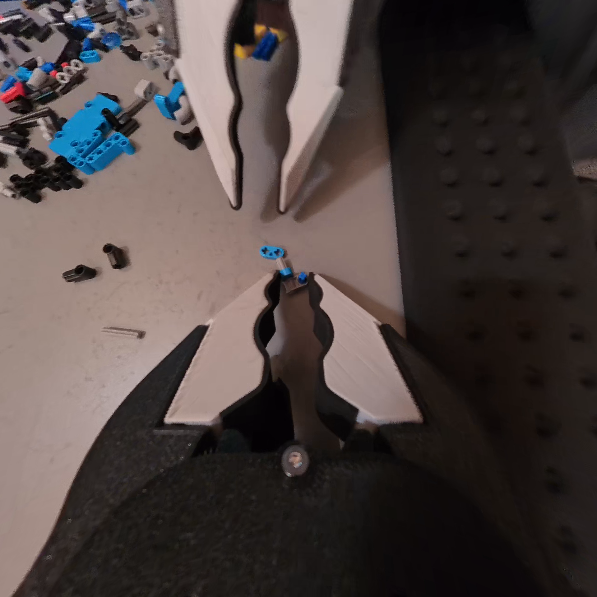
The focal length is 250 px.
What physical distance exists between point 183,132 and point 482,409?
0.26m

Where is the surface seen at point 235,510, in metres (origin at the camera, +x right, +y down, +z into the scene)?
(-0.011, 0.038, 0.045)

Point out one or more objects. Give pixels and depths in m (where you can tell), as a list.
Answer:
- lone grey axle [124,332]: 0.150 m
- black studded mat [484,226]: 0.138 m
- thin blue two-hole link [273,252]: 0.158 m
- larger blue beam build [87,139]: 0.183 m
- small blue-and-grey assembly [284,270]

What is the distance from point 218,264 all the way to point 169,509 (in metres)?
0.14

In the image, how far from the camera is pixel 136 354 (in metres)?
0.15

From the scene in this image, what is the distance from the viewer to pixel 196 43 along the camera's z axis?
10.1cm

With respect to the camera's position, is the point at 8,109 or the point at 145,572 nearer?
the point at 145,572

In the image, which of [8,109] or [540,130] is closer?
[540,130]

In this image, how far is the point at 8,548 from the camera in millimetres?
130

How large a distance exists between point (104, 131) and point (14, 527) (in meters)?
0.26

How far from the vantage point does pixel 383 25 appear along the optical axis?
192 mm

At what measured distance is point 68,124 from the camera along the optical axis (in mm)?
188

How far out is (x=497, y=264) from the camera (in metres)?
0.13

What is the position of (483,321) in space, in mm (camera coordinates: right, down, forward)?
(93, 12, 126)

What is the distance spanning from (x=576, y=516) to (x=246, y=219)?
0.717ft

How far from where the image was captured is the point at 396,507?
0.04m

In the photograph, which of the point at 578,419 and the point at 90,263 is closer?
the point at 578,419

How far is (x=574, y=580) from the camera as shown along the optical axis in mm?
99
